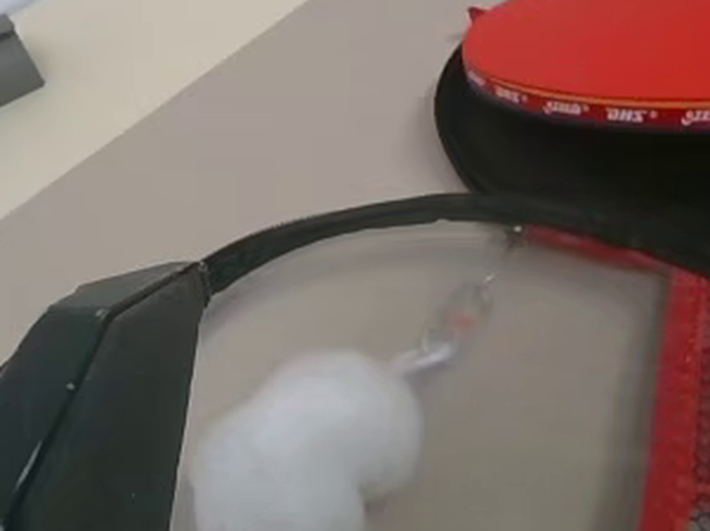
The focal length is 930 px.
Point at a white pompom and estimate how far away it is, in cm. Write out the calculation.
Pixel: (321, 440)
Opposite edges: (247, 403), (363, 518)
Apparent size = sqrt((363 - 247)^2 + (518 - 403)^2) = 163 px
Physical size ≈ 4.1 cm
Distance = focal length * physical size / apparent size = 930 * 4.1 / 163 = 23.4 cm
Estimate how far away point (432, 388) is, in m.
0.27
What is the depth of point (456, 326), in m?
0.29
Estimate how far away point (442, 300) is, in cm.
30.0
